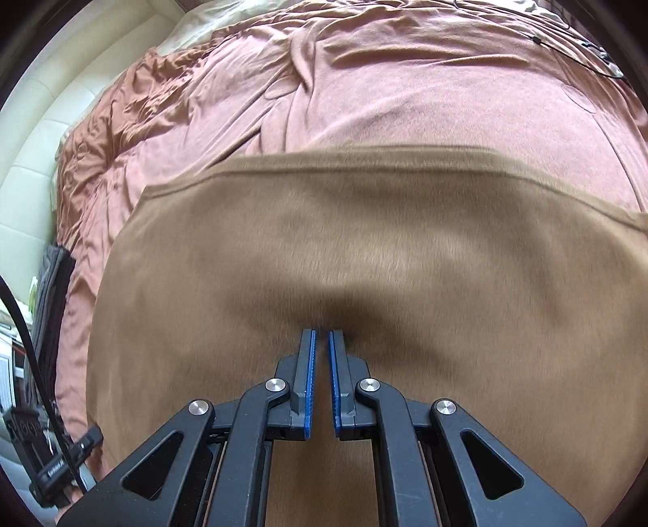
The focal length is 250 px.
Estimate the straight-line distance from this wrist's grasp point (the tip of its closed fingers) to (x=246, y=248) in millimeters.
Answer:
64

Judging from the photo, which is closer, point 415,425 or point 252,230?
point 415,425

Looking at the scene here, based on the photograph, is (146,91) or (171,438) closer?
(171,438)

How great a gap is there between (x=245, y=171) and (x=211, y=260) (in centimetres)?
6.0

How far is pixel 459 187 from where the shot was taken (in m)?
0.106

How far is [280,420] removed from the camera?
0.219 feet

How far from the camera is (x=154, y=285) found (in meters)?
0.151

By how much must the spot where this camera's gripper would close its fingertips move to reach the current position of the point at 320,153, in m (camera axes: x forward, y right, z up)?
(0.005, -0.002, 0.104)

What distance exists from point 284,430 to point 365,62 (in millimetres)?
283

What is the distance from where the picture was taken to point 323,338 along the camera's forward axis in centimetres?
11.0

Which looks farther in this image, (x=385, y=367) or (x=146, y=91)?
(x=146, y=91)

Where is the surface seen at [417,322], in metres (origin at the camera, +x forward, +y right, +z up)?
(0.098, 0.038, -0.019)

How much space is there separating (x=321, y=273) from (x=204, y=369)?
0.079 meters

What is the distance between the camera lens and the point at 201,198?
6.31 inches

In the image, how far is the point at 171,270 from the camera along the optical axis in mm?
151

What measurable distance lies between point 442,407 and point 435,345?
0.113ft

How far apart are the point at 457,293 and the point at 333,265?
5.4 cm

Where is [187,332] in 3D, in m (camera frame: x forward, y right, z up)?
(0.130, -0.075, -0.032)

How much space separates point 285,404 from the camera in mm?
73

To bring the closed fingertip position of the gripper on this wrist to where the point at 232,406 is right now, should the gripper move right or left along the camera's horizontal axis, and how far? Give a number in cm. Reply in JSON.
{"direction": "left", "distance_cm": 2.9}

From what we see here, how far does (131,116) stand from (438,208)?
65.7cm

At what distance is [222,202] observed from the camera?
0.152 m

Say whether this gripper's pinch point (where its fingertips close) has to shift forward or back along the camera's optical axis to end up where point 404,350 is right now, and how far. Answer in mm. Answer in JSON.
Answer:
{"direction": "back", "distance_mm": 31}

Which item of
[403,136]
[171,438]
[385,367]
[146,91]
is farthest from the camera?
[146,91]

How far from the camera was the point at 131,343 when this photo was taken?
145 mm

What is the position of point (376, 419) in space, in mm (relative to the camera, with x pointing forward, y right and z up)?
(64, 16, -40)

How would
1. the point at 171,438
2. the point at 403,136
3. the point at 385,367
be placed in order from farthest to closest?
the point at 403,136
the point at 385,367
the point at 171,438
